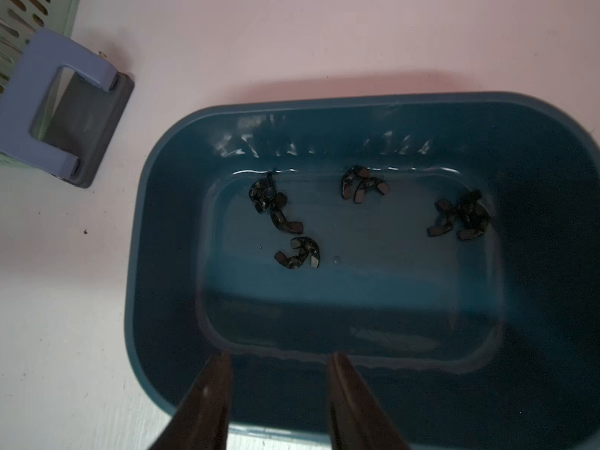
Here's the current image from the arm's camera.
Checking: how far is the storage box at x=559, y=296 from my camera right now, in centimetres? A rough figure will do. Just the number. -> 15
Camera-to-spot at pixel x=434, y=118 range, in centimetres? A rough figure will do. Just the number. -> 15
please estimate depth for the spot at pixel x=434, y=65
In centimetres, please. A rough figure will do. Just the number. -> 22
